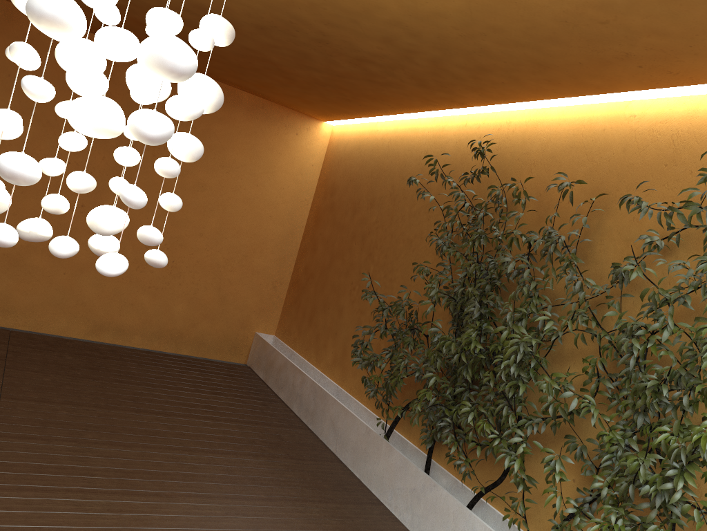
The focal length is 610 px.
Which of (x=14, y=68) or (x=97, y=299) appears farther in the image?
(x=97, y=299)

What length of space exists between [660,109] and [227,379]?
15.4ft

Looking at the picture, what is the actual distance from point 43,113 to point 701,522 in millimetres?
6086

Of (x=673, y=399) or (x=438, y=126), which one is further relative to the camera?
(x=438, y=126)

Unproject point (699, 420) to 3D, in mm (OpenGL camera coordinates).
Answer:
(1618, -721, -2861)

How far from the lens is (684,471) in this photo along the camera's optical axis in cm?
251

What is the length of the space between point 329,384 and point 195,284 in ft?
6.63

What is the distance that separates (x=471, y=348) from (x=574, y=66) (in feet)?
5.47

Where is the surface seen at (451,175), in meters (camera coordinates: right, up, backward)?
(0.80, 0.73, -4.99)

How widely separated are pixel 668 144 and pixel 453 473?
2.47m

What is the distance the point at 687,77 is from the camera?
3067 mm

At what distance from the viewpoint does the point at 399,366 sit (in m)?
4.07

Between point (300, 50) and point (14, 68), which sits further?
point (14, 68)

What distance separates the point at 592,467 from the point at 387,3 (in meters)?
2.64

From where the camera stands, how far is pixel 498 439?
3.42 meters

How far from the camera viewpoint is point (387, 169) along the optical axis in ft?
19.4

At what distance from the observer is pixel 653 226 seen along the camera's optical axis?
3297mm

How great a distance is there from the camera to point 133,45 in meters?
1.69

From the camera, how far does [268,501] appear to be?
391cm

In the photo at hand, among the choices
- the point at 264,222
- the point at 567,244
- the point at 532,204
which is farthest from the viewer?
the point at 264,222

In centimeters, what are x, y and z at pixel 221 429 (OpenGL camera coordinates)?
(-106, -132, -492)

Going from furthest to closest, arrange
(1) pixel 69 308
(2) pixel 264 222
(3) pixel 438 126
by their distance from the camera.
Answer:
(2) pixel 264 222, (1) pixel 69 308, (3) pixel 438 126

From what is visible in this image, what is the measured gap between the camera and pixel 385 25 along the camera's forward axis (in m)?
3.52
